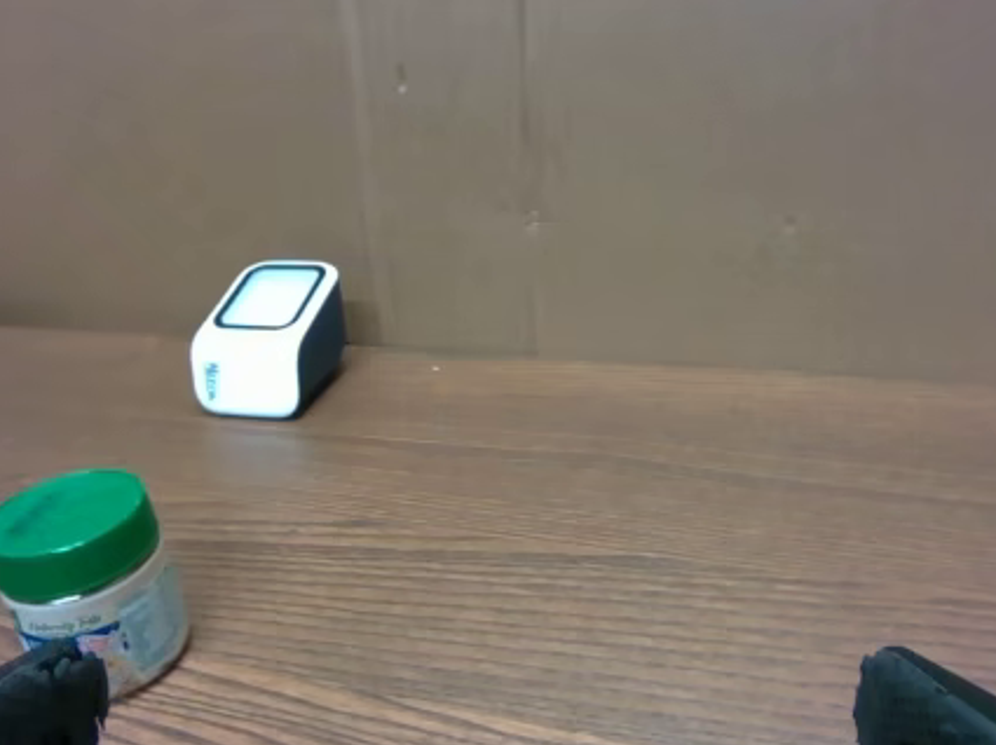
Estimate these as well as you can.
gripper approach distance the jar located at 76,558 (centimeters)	17
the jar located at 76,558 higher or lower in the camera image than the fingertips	higher
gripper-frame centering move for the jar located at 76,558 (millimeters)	left: 167, down: 109
